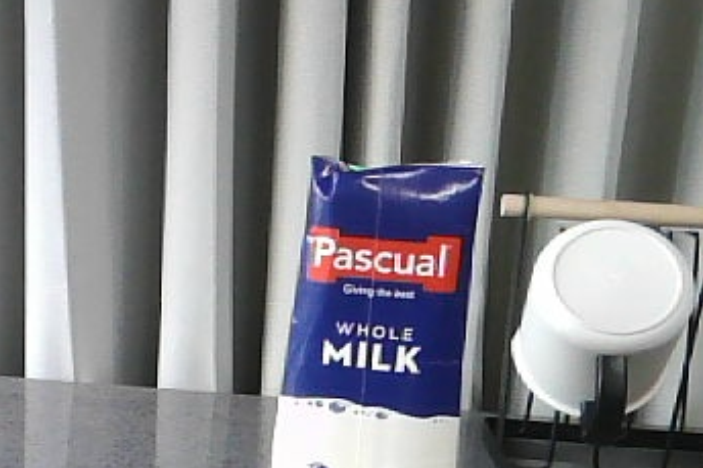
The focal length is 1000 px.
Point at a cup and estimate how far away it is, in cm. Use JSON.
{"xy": [607, 305], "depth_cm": 55.3}
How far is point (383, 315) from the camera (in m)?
0.371
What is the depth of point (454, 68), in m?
0.737
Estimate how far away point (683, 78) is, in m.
0.740
